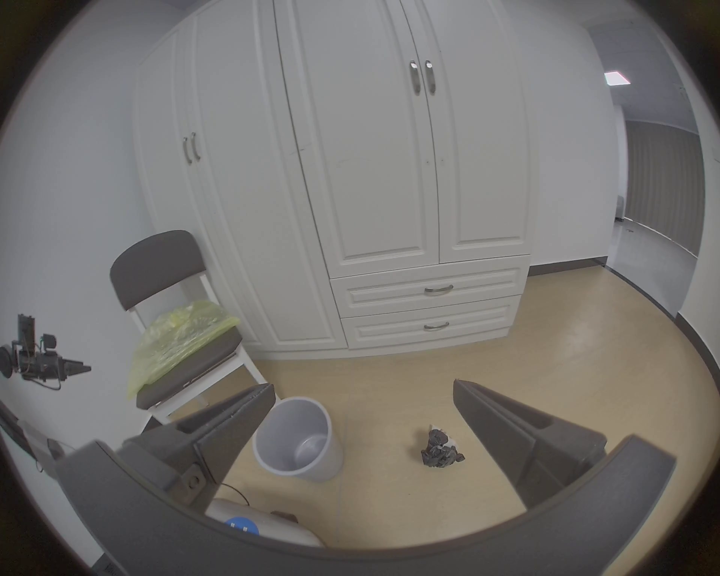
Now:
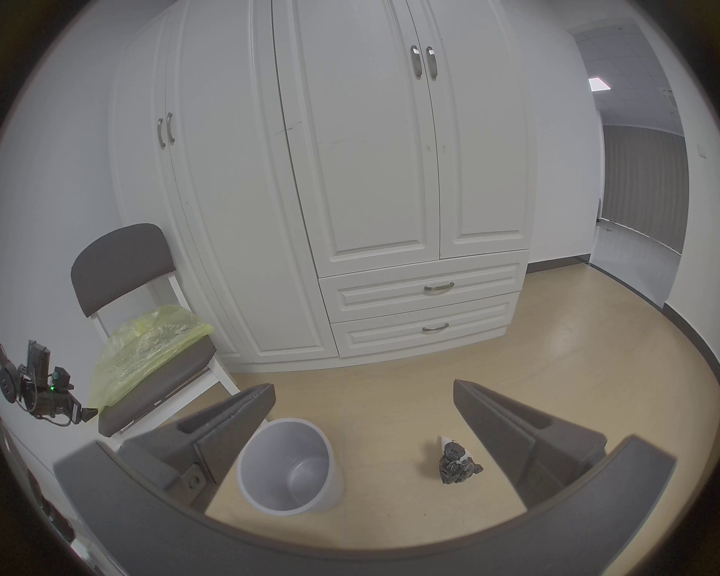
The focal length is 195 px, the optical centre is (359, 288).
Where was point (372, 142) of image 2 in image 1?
[374, 159]
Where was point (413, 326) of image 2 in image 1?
[416, 323]
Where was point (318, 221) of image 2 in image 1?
[329, 230]
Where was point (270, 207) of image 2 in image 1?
[287, 218]
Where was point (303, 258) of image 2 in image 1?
[316, 262]
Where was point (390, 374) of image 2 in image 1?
[394, 366]
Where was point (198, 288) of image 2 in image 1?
[226, 285]
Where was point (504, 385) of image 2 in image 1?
[499, 384]
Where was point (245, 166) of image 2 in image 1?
[264, 183]
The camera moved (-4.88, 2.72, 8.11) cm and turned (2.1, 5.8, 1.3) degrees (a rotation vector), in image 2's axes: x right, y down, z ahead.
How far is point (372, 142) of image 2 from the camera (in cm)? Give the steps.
Same point in image 1: (374, 159)
Lens distortion: too large to triangulate
Depth by eye ≈ 43.6 cm
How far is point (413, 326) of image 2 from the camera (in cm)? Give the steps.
Same point in image 1: (416, 323)
Lens distortion: small
With the camera's turn undone = (416, 323) rotated by (-2.1, -5.8, -1.3) degrees = (396, 328)
Disparity in x = 396 - 413 = -17 px
Pixels from centre = 396 - 359 = 37 px
Depth = (focal length × move right - pixels from centre × move ahead) / disparity = (195 × (-4.88) - 37 × 8.11) / (-17) = (-951.6 - 300.07) / (-17) = -1251.67 / (-17) = 73.6 cm
